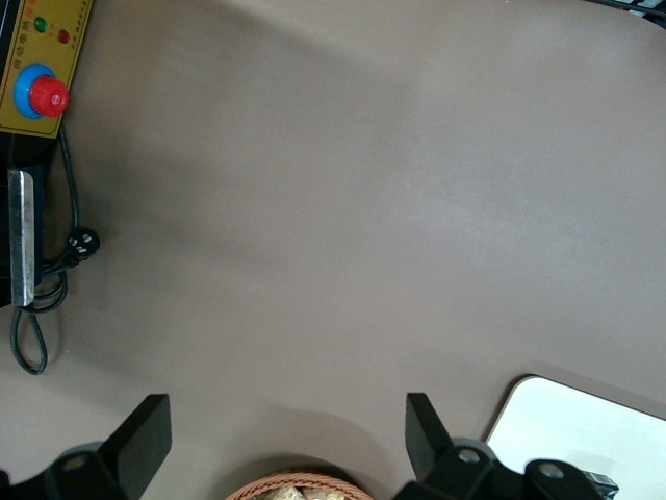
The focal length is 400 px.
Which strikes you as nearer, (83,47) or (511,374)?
(83,47)

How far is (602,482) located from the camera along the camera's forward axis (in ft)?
1.910

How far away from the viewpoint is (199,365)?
0.538 metres

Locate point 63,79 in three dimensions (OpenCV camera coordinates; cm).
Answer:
(-30.5, -19.7, 45.0)

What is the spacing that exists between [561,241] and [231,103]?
0.437 meters

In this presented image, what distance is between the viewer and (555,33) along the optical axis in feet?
1.507

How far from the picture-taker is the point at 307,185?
49.5cm

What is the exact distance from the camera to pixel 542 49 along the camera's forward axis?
0.462 metres

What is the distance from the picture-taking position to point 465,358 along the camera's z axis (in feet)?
1.735

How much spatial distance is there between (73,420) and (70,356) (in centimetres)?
9.6

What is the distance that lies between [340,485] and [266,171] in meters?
0.416

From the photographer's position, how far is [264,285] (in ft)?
1.698

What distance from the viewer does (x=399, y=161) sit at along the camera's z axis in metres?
0.489

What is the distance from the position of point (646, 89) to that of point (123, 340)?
0.717 meters

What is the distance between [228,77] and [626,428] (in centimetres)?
68.2

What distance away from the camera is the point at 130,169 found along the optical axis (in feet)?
1.618

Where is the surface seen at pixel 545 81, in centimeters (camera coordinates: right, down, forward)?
(24.5, -20.3, 46.8)

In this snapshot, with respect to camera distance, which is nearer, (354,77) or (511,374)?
(354,77)

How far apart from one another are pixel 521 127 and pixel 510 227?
4.70 inches

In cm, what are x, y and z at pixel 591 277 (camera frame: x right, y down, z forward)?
(32.4, 2.8, 50.8)

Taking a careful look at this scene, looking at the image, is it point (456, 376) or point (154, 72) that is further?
point (456, 376)
